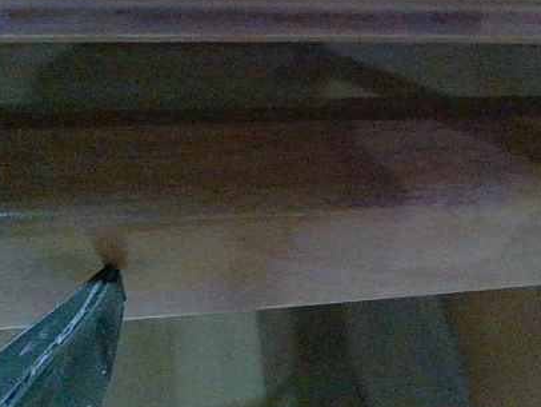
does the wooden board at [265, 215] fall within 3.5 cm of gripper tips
yes
